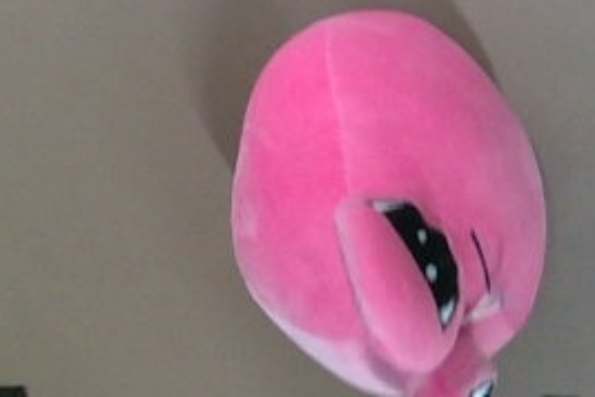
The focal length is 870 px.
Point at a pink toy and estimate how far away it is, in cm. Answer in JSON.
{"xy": [377, 190], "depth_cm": 33.7}
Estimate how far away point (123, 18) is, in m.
0.481
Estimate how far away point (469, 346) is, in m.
0.341
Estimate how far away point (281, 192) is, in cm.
37.1
